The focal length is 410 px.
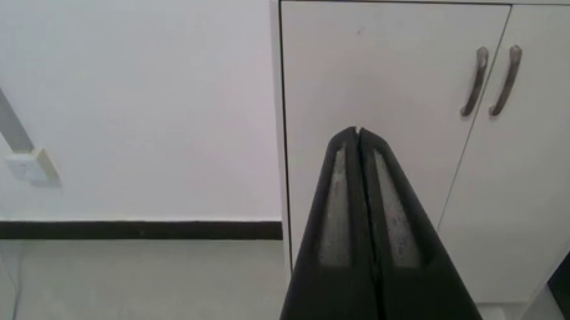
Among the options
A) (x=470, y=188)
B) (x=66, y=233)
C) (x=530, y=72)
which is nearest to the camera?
(x=530, y=72)

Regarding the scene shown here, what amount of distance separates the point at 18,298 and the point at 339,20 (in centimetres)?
103.2

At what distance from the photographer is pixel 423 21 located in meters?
0.41

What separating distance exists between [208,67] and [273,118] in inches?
6.33

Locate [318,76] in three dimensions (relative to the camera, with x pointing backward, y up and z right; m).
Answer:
(-0.458, 0.094, 0.038)

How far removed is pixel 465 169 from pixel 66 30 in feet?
2.30

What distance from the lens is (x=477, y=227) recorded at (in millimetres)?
647

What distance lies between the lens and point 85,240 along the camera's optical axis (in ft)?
3.70

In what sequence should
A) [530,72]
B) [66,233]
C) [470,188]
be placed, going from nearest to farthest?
[530,72] → [470,188] → [66,233]

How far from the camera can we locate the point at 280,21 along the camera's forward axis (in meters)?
0.41

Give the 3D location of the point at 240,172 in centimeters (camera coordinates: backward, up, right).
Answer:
(-95.5, -2.8, -10.1)

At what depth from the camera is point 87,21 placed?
28.88 inches

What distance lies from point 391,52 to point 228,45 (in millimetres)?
384

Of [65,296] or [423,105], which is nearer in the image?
[423,105]

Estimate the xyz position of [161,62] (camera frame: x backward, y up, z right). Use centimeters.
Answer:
(-77.6, 17.9, -22.5)

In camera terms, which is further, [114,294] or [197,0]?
[114,294]

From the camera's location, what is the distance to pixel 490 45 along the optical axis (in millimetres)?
431

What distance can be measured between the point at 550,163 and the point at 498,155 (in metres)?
0.09

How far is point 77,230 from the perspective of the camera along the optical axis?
3.621 feet

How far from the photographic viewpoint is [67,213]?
1.07 metres

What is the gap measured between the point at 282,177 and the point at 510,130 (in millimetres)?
308

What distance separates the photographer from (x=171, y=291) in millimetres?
1014

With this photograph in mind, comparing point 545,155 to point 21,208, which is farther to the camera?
point 21,208
